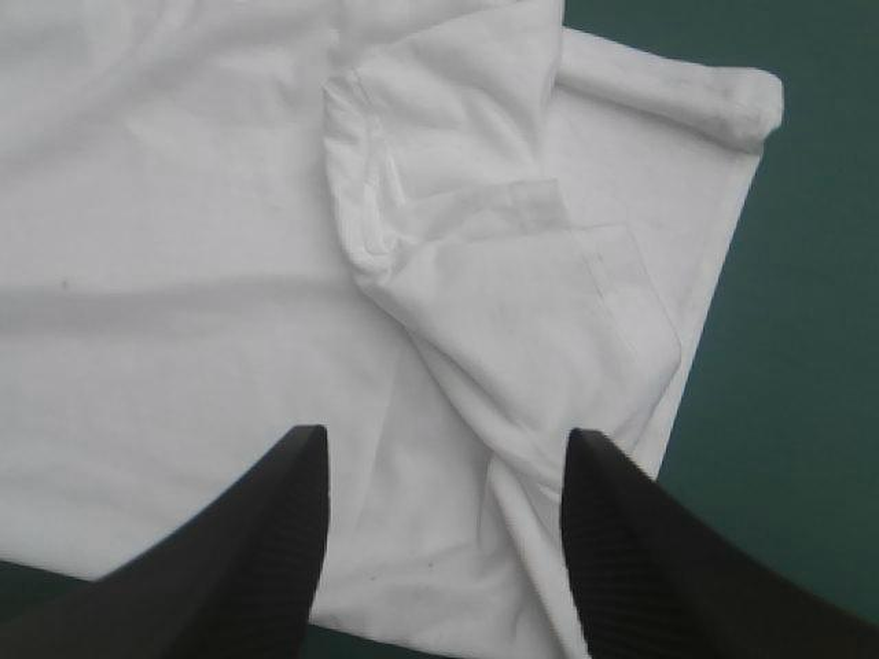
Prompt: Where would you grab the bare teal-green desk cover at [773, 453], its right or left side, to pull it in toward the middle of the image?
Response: left

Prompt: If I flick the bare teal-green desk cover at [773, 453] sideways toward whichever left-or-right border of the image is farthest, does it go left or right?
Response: left

